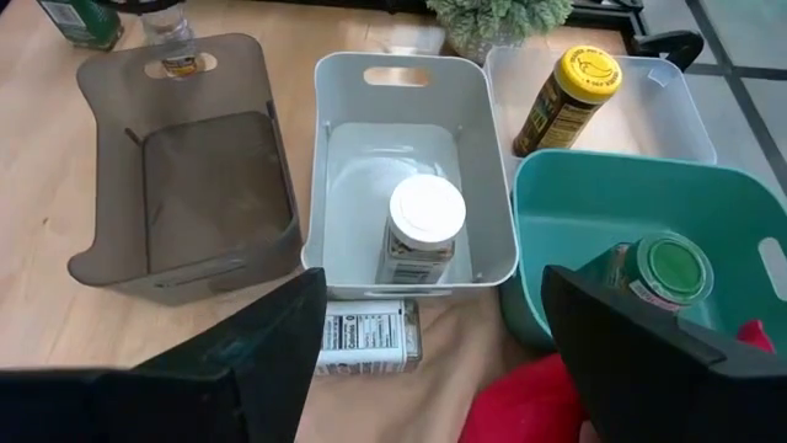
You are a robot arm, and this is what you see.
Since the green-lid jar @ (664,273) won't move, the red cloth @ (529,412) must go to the right in the image to meet it.
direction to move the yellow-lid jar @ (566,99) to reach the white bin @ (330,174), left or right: left
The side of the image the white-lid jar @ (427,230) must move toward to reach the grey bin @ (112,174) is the left.
